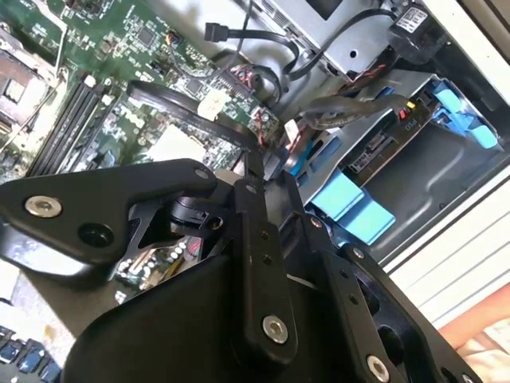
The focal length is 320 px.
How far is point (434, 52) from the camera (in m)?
0.18
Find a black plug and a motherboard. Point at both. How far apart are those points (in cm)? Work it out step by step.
Black plug: at (217, 32), depth: about 25.4 cm
Motherboard: at (72, 53), depth: about 28.9 cm
Offset in the image plane: about 13.8 cm
Depth offset = 28.9 - 25.4 = 3.5 cm
Distance = sqrt(offset in the image plane^2 + depth offset^2) = sqrt(13.8^2 + 3.5^2) = 14.2 cm
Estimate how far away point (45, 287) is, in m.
0.06
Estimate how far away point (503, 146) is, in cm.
18.6
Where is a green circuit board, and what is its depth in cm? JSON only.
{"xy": [110, 40], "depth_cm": 28.5}
